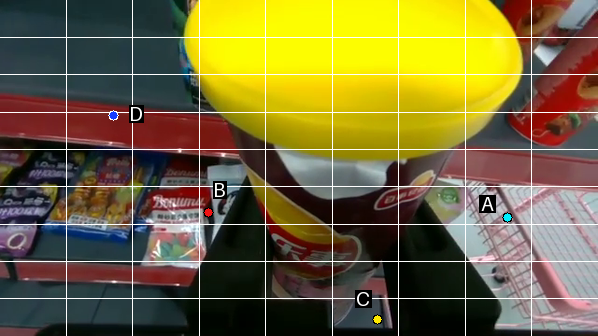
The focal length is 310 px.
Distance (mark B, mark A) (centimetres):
60.2
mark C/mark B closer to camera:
mark B
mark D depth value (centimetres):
29.0
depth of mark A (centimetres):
58.8
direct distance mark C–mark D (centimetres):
98.1
